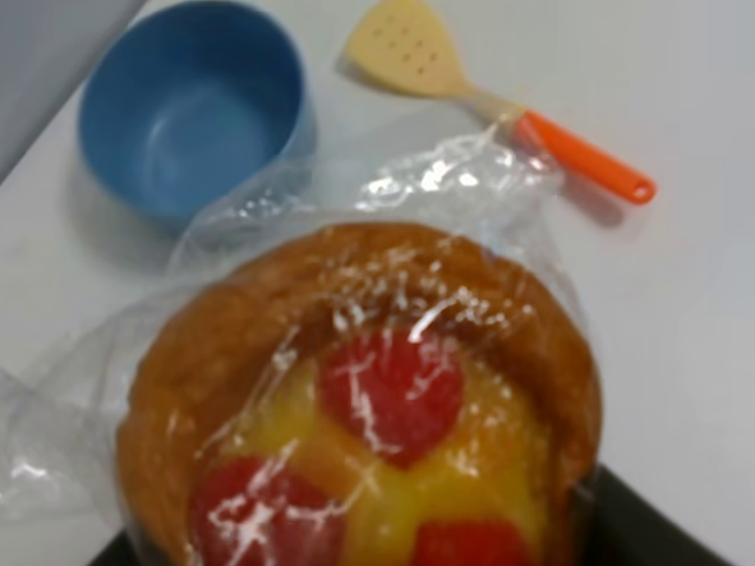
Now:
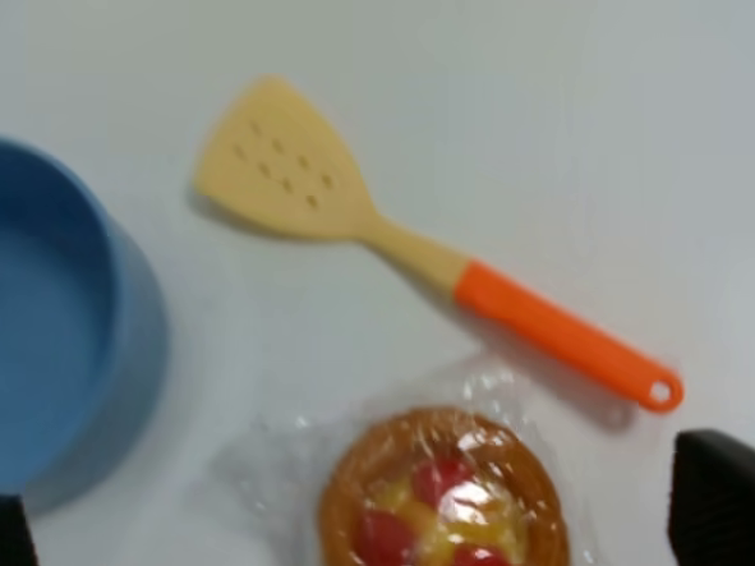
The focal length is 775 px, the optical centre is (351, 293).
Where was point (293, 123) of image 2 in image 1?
[413, 17]
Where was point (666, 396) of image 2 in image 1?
[643, 193]
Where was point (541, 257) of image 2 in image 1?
[573, 113]
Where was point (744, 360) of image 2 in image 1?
[699, 182]
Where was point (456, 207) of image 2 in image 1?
[519, 79]
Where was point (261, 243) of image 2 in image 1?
[383, 97]
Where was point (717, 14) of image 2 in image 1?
out of view
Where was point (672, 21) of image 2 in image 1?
out of view
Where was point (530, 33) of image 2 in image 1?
out of view
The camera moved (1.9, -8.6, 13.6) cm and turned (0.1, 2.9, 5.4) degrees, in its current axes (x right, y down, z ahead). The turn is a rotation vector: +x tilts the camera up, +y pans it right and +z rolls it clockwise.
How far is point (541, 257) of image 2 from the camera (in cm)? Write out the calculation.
Match in image 1: (573, 113)
Lens distortion: small
Without the rotation = (573, 113) rotated by (-0.1, -2.9, -5.4) degrees = (514, 99)
Disparity in y = 99 − 257 = -158 px
Pixels from centre = 99 − 293 = -194 px
Depth = (focal length × move down − pixels from centre × move ahead) ÷ disparity = (775 × (-8.6) − (-194) × 13.6) ÷ (-158) = (-6665 − (-2638.4)) ÷ (-158) = -4026.6 ÷ (-158) = 25.5 cm
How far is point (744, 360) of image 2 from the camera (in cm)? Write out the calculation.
Match in image 1: (699, 182)
Lens distortion: small
Without the rotation = (699, 182) rotated by (-0.1, -2.9, -5.4) degrees = (641, 156)
Disparity in y = 156 − 360 = -204 px
Pixels from centre = 156 − 293 = -137 px
Depth = (focal length × move down − pixels from centre × move ahead) ÷ disparity = (775 × (-8.6) − (-137) × 13.6) ÷ (-204) = (-6665 − (-1863.2)) ÷ (-204) = -4801.8 ÷ (-204) = 23.5 cm
